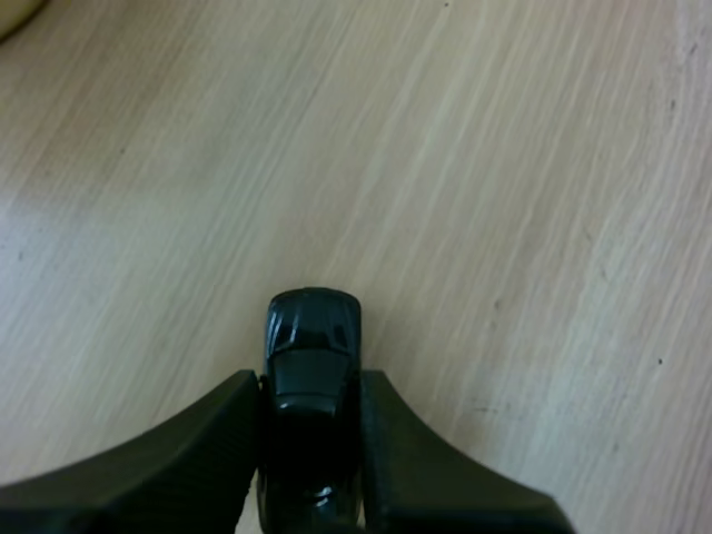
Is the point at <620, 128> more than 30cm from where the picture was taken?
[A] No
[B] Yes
A
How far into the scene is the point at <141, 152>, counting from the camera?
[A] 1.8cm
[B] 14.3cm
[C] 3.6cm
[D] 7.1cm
B
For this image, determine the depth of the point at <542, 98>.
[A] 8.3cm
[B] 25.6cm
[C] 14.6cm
C
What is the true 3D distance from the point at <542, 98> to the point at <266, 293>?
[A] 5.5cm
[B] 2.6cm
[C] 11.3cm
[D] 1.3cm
C
